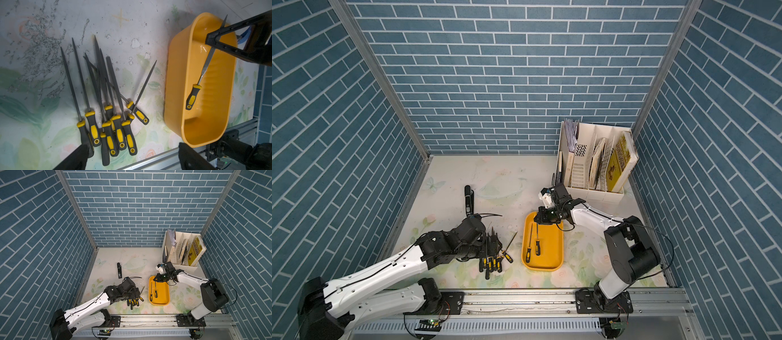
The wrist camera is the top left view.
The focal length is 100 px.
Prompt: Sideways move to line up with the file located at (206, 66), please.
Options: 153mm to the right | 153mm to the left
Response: 153mm to the right

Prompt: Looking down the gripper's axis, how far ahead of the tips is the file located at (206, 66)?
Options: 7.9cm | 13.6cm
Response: 13.6cm

